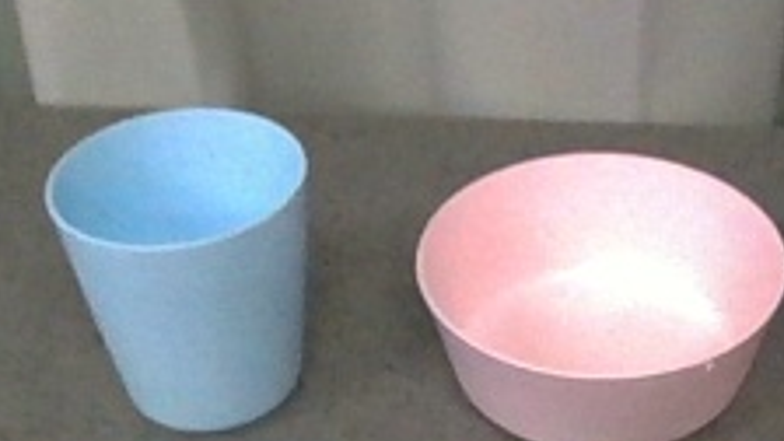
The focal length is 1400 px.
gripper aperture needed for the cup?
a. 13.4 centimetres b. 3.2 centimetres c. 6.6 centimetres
c.

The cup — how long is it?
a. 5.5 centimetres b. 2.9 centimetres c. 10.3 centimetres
c.

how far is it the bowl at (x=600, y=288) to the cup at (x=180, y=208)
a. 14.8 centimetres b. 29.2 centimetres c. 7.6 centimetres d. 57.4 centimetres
a.

